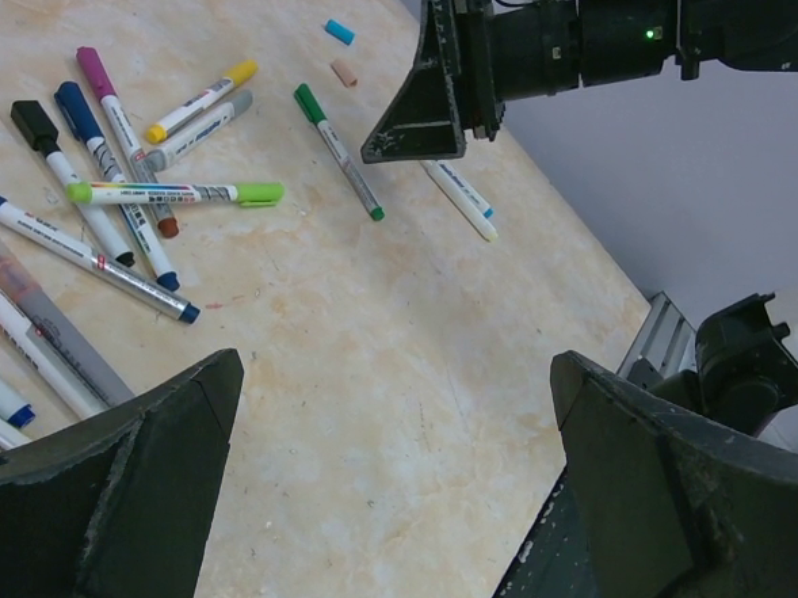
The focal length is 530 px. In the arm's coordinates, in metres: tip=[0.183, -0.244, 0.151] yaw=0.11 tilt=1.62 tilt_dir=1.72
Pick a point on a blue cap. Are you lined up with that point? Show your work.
Blue cap: pixel (25, 416)
Going straight down, the gripper lands at: (221, 519)
Offset right in the image ~ -0.088 m
Offset up in the image ~ 0.016 m
Image right, in the arm's axes = (cos(yaw), sin(yaw)) = (cos(0.11), sin(0.11)) = (0.994, 0.110)
Image up, in the arm's axes = (-sin(yaw), cos(yaw)) = (-0.110, 0.994)
Move = offset right * image right + offset up * image up = -0.088 * (0.994, 0.110) + 0.016 * (-0.110, 0.994) = (-0.089, 0.006) m
New position = tip + move = (0.183, -0.244) + (-0.089, 0.006) = (0.094, -0.238) m
Distance to move = sqrt((-0.089)**2 + 0.006**2) = 0.089 m
Lined up (within 0.02 m)? 0.089 >= 0.02, so no
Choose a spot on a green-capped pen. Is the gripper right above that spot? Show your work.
Green-capped pen: pixel (304, 95)
Going straight down, the gripper lands at: (221, 519)
Offset right in the image ~ -0.021 m (measured in the arm's xy plane; from this camera angle, the point appears right of the landing spot)
Offset up in the image ~ 0.343 m
Image right, in the arm's axes = (cos(yaw), sin(yaw)) = (cos(0.11), sin(0.11)) = (0.994, 0.110)
Image up, in the arm's axes = (-sin(yaw), cos(yaw)) = (-0.110, 0.994)
Move = offset right * image right + offset up * image up = -0.021 * (0.994, 0.110) + 0.343 * (-0.110, 0.994) = (-0.059, 0.339) m
New position = tip + move = (0.183, -0.244) + (-0.059, 0.339) = (0.124, 0.095) m
Distance to move = sqrt((-0.059)**2 + 0.339**2) = 0.344 m
Lined up (within 0.02 m)? 0.344 >= 0.02, so no
